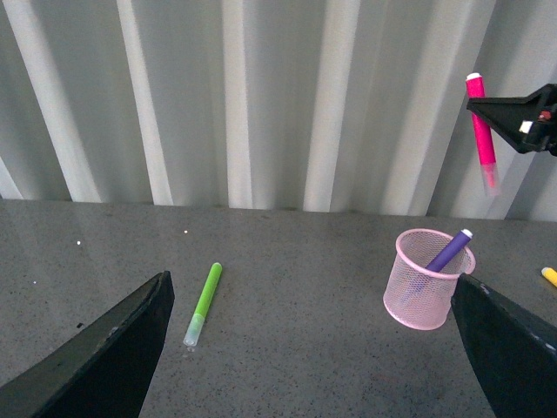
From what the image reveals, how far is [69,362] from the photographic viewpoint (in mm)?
64

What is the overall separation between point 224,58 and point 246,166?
0.583 feet

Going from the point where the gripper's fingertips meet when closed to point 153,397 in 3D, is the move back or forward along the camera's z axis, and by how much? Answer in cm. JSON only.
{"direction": "forward", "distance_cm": 24.3}

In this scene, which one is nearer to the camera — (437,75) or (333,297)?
(333,297)

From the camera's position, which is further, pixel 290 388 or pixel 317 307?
pixel 317 307

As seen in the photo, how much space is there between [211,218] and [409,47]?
43.3 centimetres

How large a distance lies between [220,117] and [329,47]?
21.7 centimetres

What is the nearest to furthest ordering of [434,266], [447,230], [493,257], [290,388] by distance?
[290,388] < [434,266] < [493,257] < [447,230]

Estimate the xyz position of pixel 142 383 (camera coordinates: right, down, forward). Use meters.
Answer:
(-0.033, 0.041, 0.083)

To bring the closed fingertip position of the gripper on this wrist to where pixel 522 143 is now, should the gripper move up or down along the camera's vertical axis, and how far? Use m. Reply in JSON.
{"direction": "up", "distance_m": 0.086}

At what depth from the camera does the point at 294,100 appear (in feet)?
1.920

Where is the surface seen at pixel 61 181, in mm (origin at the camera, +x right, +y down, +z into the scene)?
(-427, -64, 678)

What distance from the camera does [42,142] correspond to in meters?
0.633

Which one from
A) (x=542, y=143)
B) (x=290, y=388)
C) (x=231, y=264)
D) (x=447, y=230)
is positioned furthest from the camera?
(x=447, y=230)

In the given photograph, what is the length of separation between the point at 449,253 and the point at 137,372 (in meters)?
0.415

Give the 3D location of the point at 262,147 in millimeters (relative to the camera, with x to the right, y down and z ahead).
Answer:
(-27, -114, 599)

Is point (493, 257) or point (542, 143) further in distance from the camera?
point (493, 257)

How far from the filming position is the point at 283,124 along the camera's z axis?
0.602m

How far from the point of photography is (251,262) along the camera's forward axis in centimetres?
53.0

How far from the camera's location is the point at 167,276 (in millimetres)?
98

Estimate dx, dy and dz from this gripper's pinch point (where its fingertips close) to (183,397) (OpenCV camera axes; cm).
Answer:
(-10.4, 16.2, 24.4)

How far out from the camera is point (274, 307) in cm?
45.3

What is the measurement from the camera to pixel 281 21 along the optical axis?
1.664 ft

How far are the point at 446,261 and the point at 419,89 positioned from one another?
293 mm

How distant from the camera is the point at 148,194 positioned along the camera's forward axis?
2.298ft

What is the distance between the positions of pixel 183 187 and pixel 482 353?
2.034ft

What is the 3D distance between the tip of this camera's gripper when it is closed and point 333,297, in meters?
0.391
